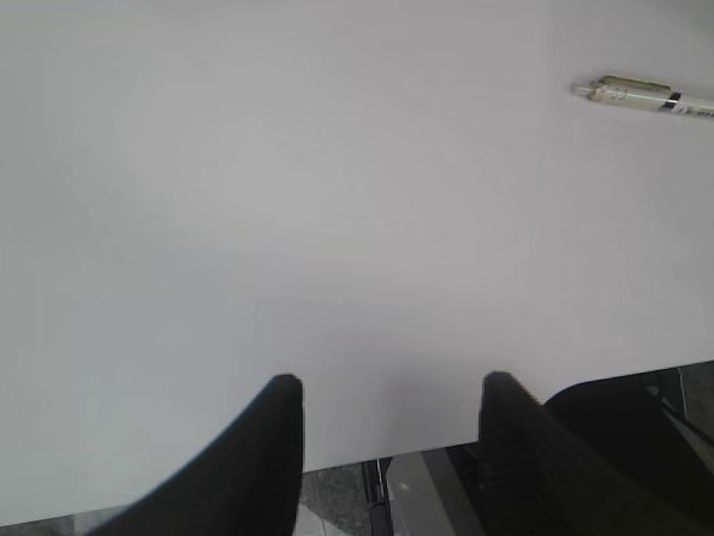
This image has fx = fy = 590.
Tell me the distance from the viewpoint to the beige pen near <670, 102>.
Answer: About 34.8 cm
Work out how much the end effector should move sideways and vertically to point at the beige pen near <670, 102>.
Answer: Right 16.4 cm, up 3.4 cm
